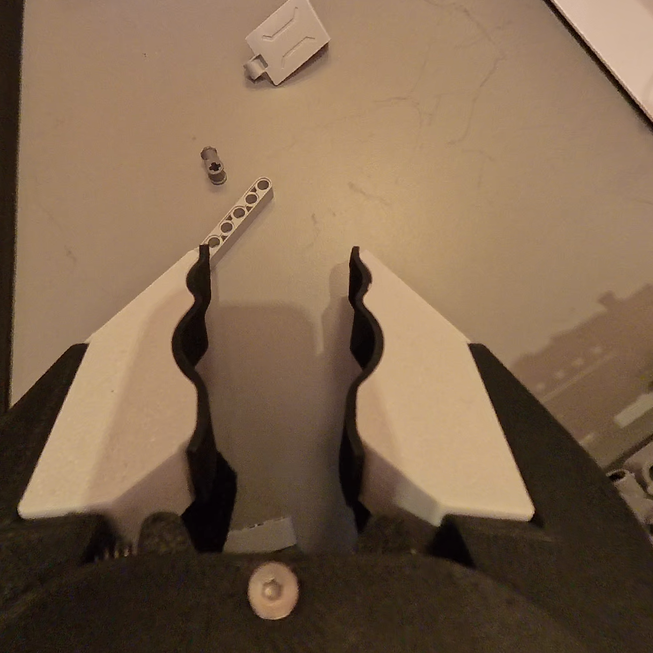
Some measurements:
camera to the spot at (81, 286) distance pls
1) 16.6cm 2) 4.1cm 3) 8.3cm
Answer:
1
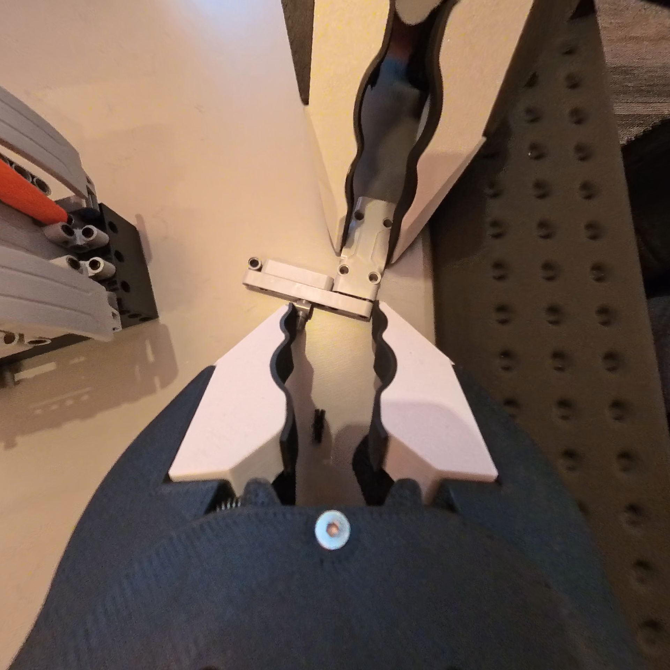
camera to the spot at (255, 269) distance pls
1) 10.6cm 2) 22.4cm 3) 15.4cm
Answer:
3
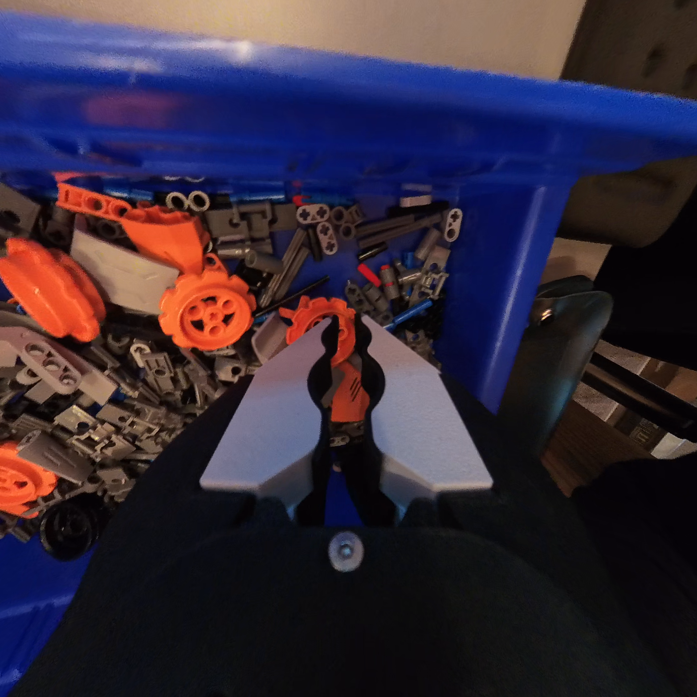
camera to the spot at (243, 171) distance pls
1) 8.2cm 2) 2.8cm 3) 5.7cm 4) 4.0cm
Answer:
1
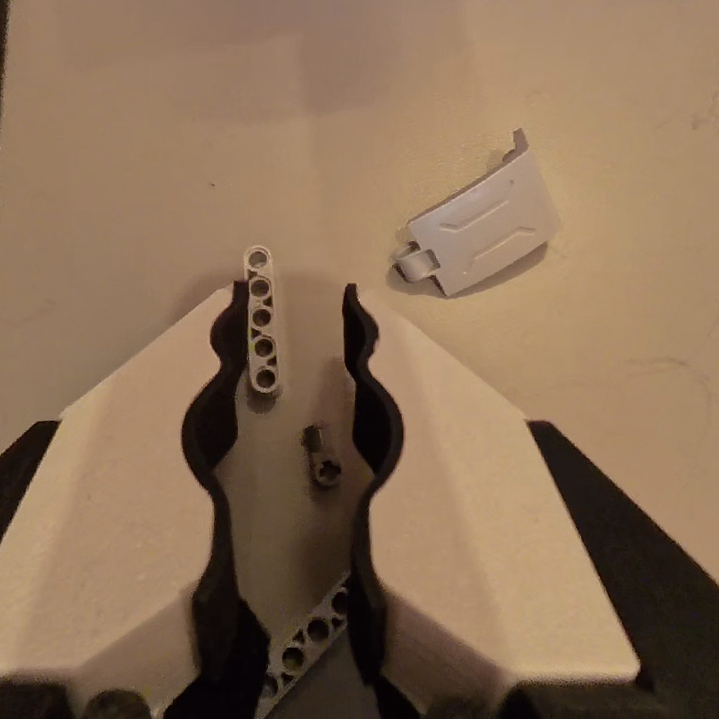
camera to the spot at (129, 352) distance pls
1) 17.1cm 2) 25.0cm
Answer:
1
